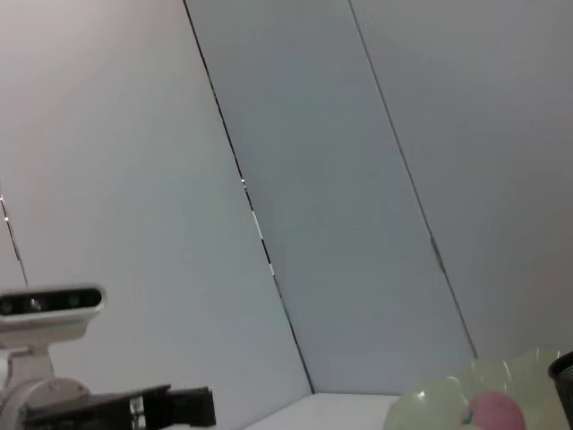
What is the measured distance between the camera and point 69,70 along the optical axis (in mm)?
918

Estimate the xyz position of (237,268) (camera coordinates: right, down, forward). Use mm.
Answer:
(-100, 96, 993)

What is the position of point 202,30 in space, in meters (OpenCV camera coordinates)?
(-0.168, -0.348, 1.020)

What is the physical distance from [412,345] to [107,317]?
0.47 meters

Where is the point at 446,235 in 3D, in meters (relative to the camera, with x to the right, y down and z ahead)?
(0.191, 0.024, 0.673)

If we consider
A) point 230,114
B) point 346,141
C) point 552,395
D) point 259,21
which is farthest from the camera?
point 230,114

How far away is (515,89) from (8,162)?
721mm

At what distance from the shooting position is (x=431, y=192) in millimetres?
675

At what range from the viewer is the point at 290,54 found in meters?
0.83

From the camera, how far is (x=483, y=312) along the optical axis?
0.66 m

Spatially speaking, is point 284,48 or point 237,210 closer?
point 284,48

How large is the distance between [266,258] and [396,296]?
32.4cm

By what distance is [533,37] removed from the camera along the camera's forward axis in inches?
20.99

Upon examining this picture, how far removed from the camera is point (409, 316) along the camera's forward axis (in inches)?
29.90

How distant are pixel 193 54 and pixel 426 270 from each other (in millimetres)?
624

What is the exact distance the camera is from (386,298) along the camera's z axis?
789mm

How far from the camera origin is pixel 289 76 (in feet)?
2.78

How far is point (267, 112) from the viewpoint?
3.008ft

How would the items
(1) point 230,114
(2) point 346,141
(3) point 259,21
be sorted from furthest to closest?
(1) point 230,114, (3) point 259,21, (2) point 346,141

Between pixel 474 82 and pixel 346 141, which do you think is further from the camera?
pixel 346 141

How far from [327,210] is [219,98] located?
33.9 centimetres

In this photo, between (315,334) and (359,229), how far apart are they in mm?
255
